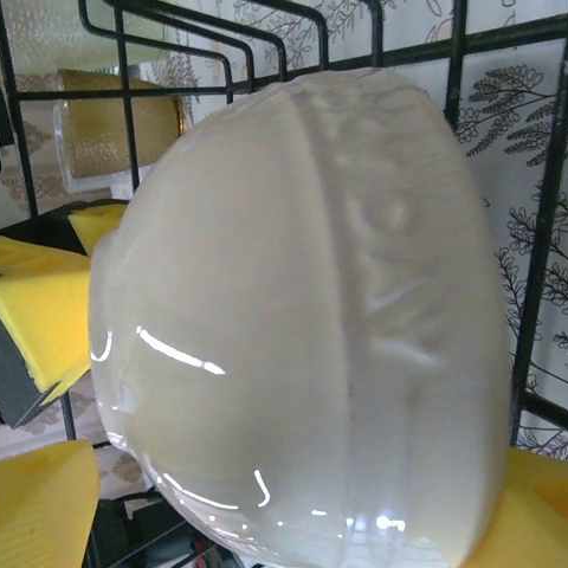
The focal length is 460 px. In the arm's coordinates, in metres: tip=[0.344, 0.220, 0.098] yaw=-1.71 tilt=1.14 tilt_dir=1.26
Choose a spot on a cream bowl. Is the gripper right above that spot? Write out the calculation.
Cream bowl: at (347, 296)
Going straight down, the gripper lands at: (523, 374)
Offset right in the image ≈ 0.024 m (measured in the arm's xy plane; from this camera angle, the point appears left of the landing spot)
Offset up in the image ≈ 0.042 m
Image right, in the arm's axes = (cos(yaw), sin(yaw)) = (cos(-1.71), sin(-1.71)) = (-0.139, -0.990)
Image up, in the arm's axes = (-sin(yaw), cos(yaw)) = (0.990, -0.139)
Move = offset right × image right + offset up × image up = 0.024 × (-0.139, -0.990) + 0.042 × (0.990, -0.139) = (0.038, -0.030) m
Target = tip + move = (0.344, 0.220) + (0.038, -0.030) = (0.382, 0.190) m
Distance to move = √(0.038² + (-0.030)²) = 0.048 m
Lined up (within 0.02 m)? 0.048 ≥ 0.02, so no
